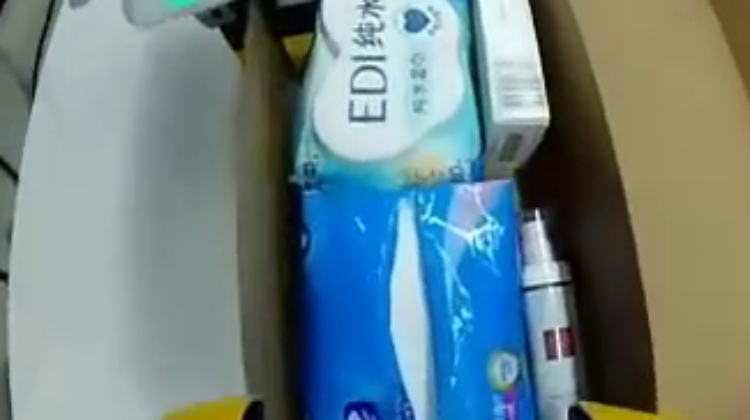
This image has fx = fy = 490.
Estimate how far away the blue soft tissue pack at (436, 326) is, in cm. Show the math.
Physical size ≈ 9.6 cm
Edge pixels: (305, 337), (523, 319)
Size in the image = √((523 − 305)² + (337 − 319)²) = 219 px
Distance from the camera = focal length × physical size / size in the image = 490 × 9.6 / 219 = 21.5 cm
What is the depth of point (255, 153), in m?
0.205
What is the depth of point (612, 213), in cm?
19.0
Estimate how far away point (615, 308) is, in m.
0.189
